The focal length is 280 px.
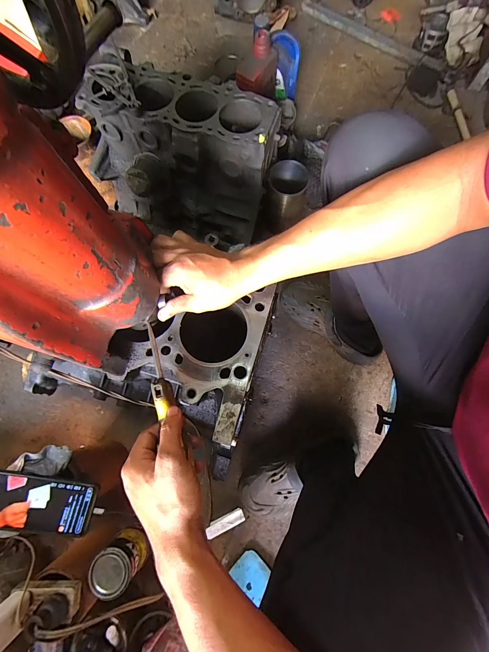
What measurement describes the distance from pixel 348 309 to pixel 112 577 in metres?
0.632

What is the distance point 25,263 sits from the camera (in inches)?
7.07

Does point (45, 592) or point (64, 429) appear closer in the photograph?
point (45, 592)

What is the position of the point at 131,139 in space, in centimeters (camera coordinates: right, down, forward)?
(-25.2, -41.9, 62.4)

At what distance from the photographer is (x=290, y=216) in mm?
716

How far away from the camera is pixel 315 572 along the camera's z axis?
0.933ft

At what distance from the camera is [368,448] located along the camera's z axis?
0.627 metres

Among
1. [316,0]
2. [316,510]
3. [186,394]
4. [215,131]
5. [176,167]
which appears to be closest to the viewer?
[186,394]

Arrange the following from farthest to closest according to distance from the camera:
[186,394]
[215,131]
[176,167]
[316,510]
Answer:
[176,167] → [215,131] → [316,510] → [186,394]

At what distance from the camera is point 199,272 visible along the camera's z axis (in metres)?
0.322

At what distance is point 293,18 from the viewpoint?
3.215 feet

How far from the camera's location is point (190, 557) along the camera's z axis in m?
0.220

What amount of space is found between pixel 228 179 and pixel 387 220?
0.472 m

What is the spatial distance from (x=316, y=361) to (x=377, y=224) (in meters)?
0.448

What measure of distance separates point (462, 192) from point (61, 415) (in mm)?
834

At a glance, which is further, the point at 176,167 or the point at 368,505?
the point at 176,167

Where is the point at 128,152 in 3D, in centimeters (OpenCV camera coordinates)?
(-27.7, -41.4, 66.5)

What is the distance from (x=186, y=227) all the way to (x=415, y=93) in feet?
2.788

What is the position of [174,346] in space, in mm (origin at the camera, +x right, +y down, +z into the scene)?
(-94, 28, 376)

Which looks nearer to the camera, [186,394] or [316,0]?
[186,394]

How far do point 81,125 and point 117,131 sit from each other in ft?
0.505

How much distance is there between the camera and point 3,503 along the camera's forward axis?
0.413 m

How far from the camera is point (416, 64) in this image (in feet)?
2.944
